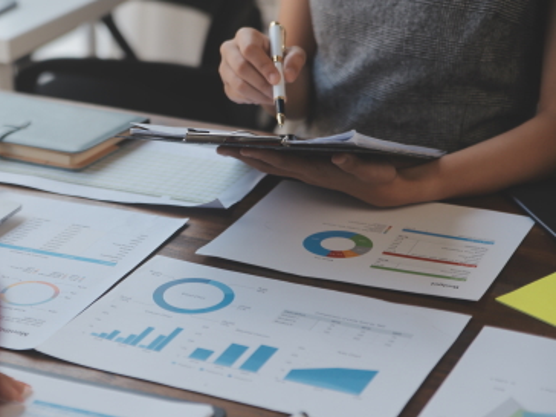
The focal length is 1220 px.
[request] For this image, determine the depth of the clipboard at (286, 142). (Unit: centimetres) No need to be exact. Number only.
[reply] 100
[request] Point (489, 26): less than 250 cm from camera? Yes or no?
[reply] yes
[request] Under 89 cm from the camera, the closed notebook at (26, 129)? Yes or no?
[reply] no
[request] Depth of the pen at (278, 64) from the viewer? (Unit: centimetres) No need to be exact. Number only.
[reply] 115
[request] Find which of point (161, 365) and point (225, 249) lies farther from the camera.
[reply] point (225, 249)
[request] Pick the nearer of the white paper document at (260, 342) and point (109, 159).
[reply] white paper document at (260, 342)
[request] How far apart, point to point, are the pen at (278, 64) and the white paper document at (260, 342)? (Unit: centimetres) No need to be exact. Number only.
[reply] 36
